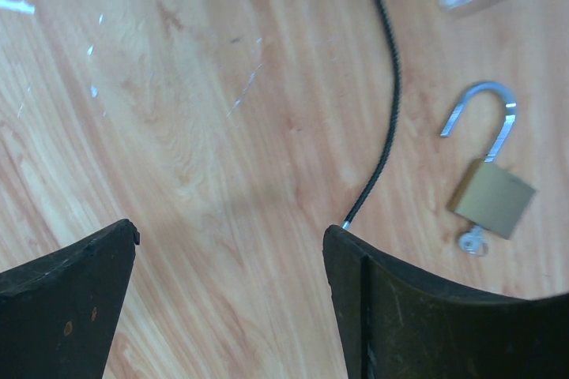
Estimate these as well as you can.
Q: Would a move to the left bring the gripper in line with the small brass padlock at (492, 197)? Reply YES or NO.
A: NO
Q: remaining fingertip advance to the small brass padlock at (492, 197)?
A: 9.8 cm
